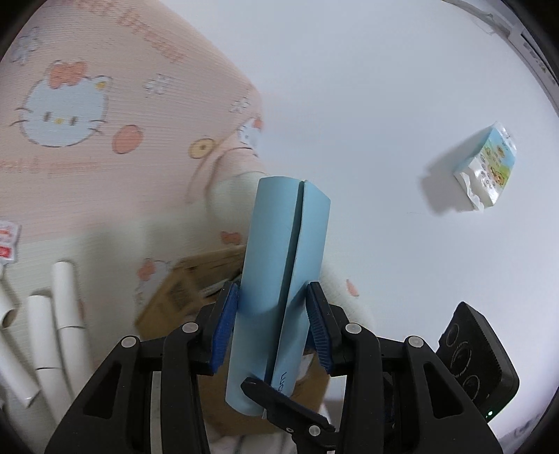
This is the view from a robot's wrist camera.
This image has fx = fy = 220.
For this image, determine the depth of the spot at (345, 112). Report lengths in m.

0.516 m

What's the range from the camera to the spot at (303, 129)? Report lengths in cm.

56.4 cm

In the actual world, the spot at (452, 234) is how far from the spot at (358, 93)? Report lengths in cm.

48.3 cm

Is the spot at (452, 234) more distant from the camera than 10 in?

Yes

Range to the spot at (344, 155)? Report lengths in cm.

53.6 cm

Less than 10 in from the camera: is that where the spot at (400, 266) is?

No

